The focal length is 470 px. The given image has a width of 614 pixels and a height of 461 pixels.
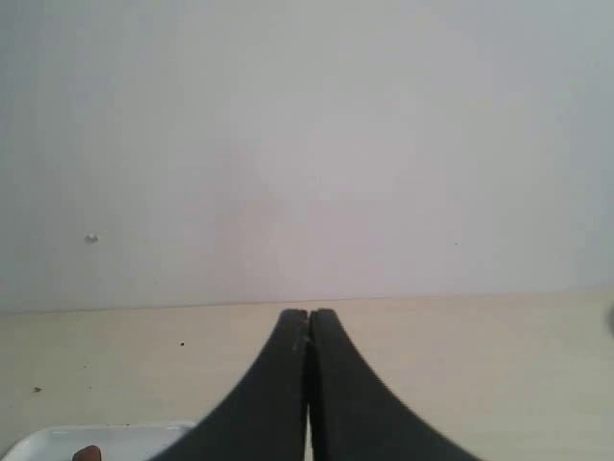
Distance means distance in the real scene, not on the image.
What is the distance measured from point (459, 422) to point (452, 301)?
25.8cm

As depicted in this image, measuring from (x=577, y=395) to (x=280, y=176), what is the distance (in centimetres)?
43.1

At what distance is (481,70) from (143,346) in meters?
0.57

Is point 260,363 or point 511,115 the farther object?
point 511,115

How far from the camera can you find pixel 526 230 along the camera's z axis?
686 millimetres

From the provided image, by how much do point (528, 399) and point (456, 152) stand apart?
320 millimetres

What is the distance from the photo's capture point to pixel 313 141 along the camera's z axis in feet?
2.12

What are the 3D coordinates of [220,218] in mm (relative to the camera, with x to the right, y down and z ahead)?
(-126, -18, 691)

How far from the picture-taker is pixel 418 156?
2.140ft

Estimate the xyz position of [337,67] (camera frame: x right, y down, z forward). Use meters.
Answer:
(0.040, -0.212, 0.613)

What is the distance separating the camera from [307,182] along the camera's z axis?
669mm

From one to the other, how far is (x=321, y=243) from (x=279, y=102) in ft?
0.69

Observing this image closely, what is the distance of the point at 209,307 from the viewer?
737mm

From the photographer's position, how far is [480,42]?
0.60 m

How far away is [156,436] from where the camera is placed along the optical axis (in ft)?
1.56

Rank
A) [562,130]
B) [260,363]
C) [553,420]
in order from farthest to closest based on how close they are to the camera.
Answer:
[562,130] > [553,420] > [260,363]

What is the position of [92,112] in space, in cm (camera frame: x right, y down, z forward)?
(-29.0, -16.0, 64.1)

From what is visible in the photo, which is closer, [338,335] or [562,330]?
[338,335]

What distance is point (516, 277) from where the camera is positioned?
2.334 ft

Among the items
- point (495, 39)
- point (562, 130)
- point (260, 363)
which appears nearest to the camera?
point (260, 363)

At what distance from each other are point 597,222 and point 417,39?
36.4 centimetres

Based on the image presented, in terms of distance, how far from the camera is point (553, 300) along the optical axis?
2.233ft
